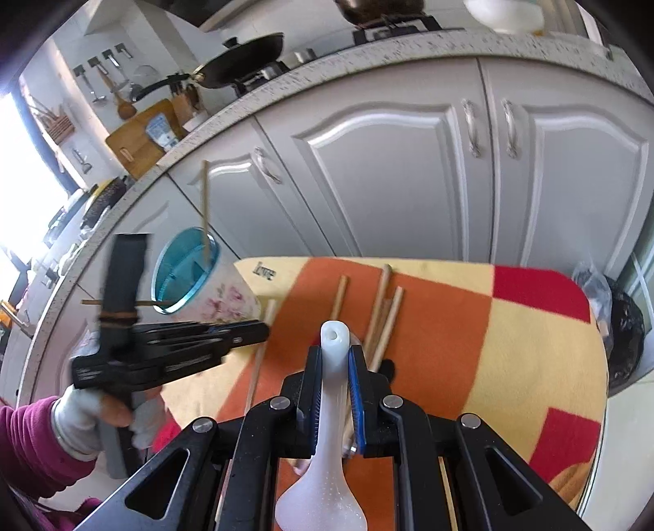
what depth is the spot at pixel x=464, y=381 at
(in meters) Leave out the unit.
0.197
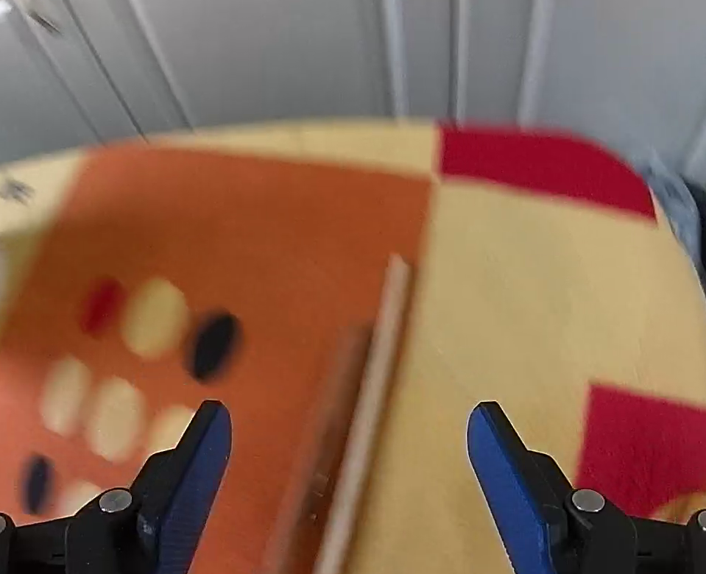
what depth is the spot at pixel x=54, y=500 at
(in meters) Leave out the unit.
0.174
